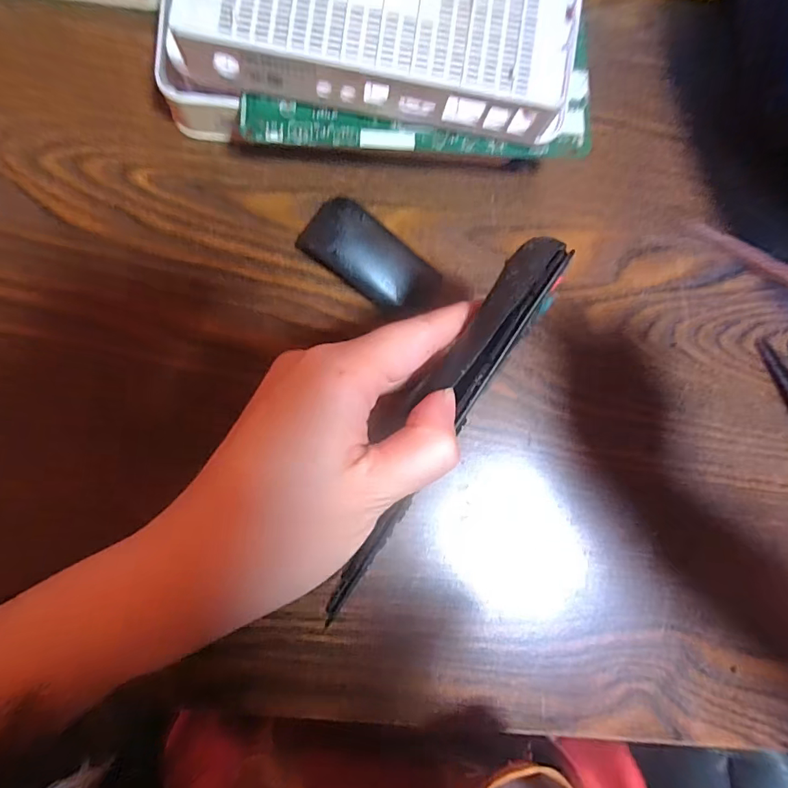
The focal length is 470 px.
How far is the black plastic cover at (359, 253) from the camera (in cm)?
23.1
